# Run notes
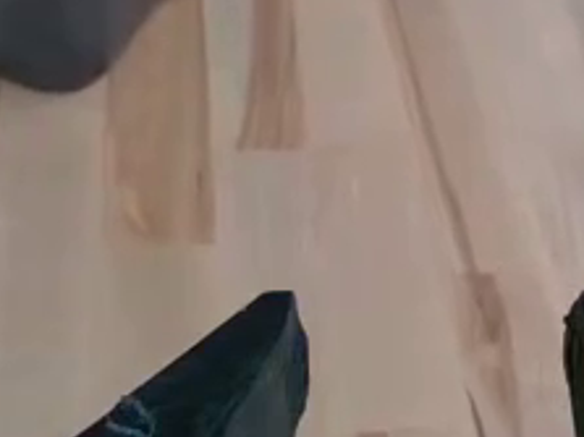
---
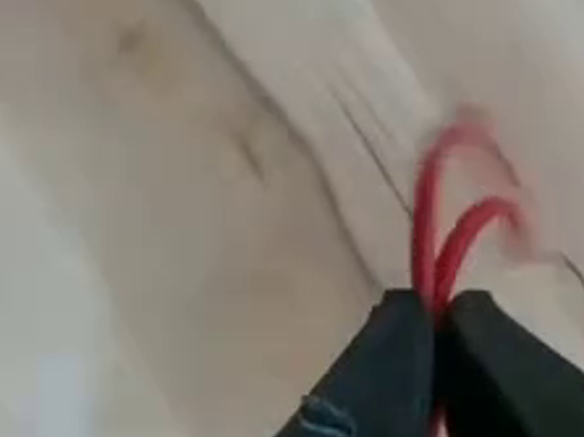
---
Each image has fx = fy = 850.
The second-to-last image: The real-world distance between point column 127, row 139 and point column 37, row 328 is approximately 9.3 cm.
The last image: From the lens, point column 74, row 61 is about 19.7 cm away.
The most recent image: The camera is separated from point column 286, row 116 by 19.6 cm.
